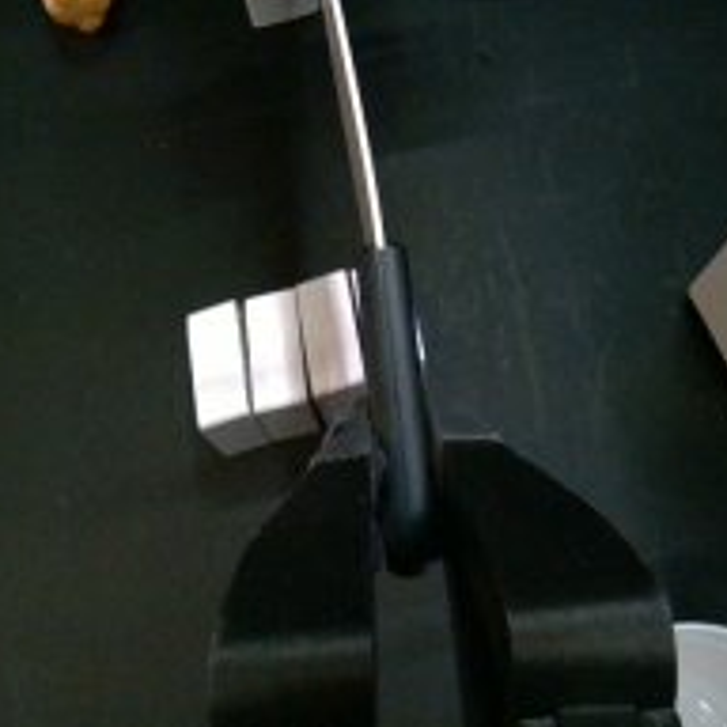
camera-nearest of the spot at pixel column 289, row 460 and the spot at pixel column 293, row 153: the spot at pixel column 289, row 460
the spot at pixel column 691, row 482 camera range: 0.220 metres
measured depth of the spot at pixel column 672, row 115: 0.261 metres
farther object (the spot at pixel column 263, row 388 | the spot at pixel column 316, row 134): the spot at pixel column 316, row 134
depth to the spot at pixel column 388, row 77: 0.274 metres
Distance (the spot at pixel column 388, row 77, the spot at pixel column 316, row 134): 0.039 metres
